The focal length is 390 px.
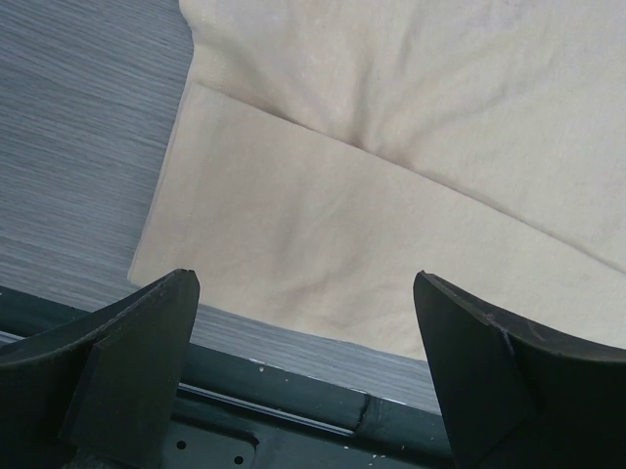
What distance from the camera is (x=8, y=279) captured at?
0.793 ft

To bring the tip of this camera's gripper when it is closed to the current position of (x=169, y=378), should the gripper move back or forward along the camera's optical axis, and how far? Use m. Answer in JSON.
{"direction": "back", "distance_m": 0.028}

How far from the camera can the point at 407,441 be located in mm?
291

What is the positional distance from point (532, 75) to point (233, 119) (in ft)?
0.66

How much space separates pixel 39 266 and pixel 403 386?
256mm

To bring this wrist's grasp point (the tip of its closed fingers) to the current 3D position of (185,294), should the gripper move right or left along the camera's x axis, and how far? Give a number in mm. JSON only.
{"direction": "left", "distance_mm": 43}

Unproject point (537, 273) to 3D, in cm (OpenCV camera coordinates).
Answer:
(15.8, 2.6, 27.0)

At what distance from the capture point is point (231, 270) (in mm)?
248

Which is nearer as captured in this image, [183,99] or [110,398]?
[110,398]

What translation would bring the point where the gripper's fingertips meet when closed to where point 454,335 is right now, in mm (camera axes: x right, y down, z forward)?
(44, 10, -39)

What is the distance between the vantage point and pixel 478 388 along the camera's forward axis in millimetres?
95

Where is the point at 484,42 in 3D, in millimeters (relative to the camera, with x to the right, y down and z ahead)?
(112, -127, 249)

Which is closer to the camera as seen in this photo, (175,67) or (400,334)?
(175,67)

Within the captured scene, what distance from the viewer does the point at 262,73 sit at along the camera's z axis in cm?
23.8

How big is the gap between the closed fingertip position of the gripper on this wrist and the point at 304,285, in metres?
0.11

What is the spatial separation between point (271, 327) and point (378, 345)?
7.5 centimetres

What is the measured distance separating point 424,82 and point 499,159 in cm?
7.3

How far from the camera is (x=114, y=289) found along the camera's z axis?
24.8cm

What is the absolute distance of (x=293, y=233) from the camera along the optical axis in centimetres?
25.1

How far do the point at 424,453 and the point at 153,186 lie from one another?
0.28 m

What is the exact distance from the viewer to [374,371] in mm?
269

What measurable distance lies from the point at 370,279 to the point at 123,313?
7.21 inches

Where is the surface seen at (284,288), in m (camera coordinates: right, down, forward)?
(-0.020, 0.034, 0.254)

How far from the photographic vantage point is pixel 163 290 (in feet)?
0.39
